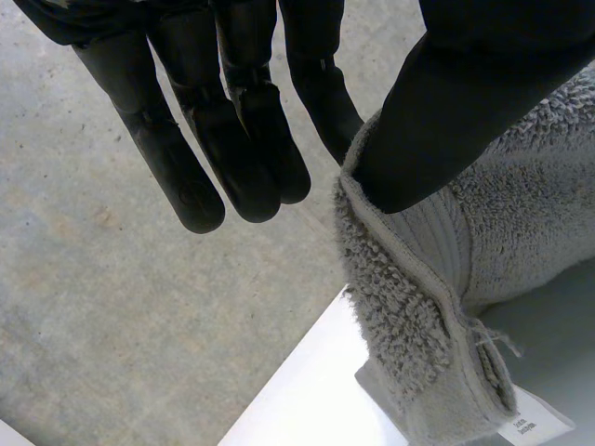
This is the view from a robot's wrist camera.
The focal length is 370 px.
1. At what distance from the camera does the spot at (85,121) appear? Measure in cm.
63.0 centimeters
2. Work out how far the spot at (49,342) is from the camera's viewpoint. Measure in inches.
23.0 inches
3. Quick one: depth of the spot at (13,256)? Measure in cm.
58.3 centimeters
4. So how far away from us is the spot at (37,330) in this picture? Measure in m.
0.581 meters
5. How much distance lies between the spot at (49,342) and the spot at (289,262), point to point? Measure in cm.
41.8 centimeters
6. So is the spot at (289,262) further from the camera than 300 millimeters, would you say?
yep
